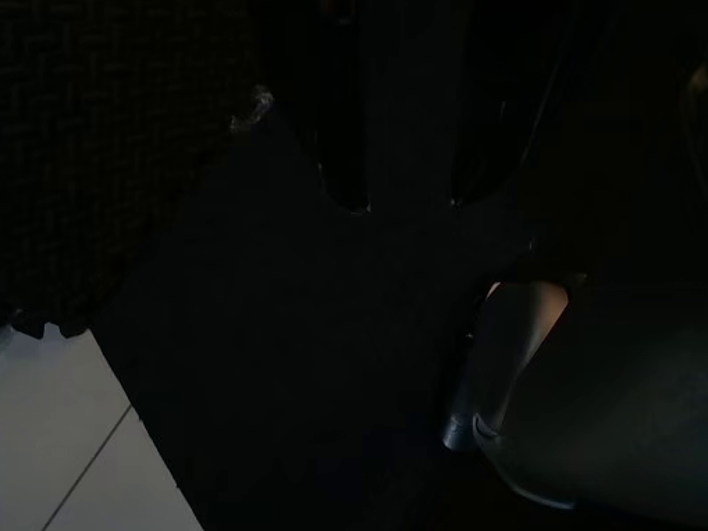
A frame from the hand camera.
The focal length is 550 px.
Prompt: which is deeper the surface at (347, 414) or the surface at (38, 2)
Response: the surface at (347, 414)

Prompt: The surface at (205, 492) is how far from the camera?
Response: 55.0 cm

Prompt: In this picture, how far from the camera is the surface at (258, 285)?
Response: 61.1 cm

Prompt: Estimate the distance between the camera and the surface at (149, 145).
Response: 57.2 cm

Prompt: Depth of the surface at (93, 413) from the viewer?
Response: 58.5 cm

